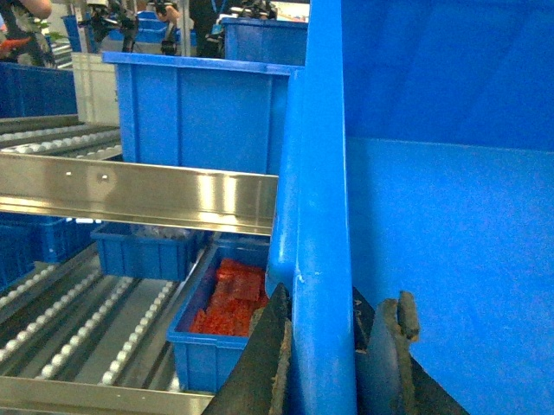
Of the spot at x=245, y=77 and the spot at x=100, y=264, the one with the larger depth is the spot at x=100, y=264.
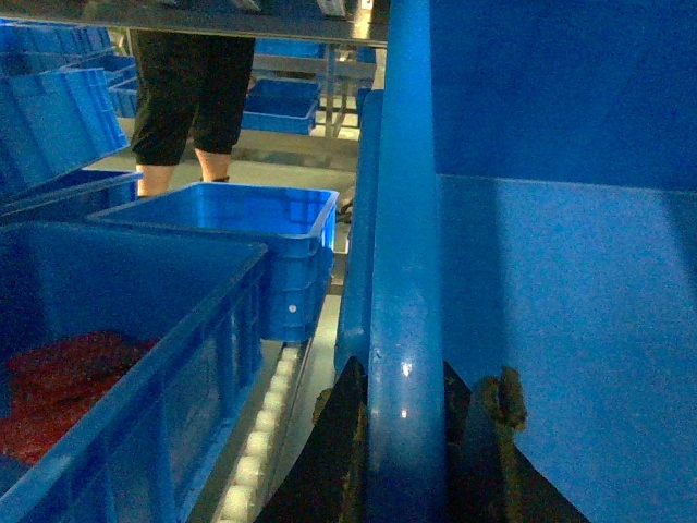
Of the spot at x=444, y=421 and the spot at x=137, y=226, the one with the larger depth is the spot at x=137, y=226.
